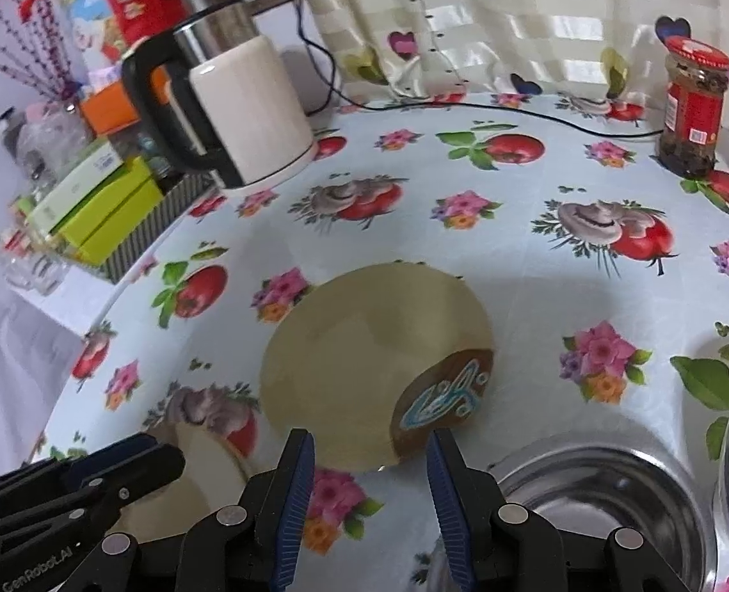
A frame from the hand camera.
Looking at this photo, what's the depth of the spot at (346,74)? A rough figure will do.
499 mm.
Estimate the camera's range to the spot at (68,442). A rough figure will do.
294 mm.
How far is the spot at (214,591) from where the picture was taken? A rough figure will do.
49 mm.
How far does the camera sit from the spot at (512,258)? A rough figure will do.
273 mm.
Which is nearer to us in this shot, the spot at (128,372) or the spot at (455,66)?
The spot at (128,372).
Say the depth of the spot at (111,288). A rough figure will do.
449 mm.
How much distance lies between the spot at (346,74) and the spot at (214,591), point to point? A rough figure will do.
580 mm.
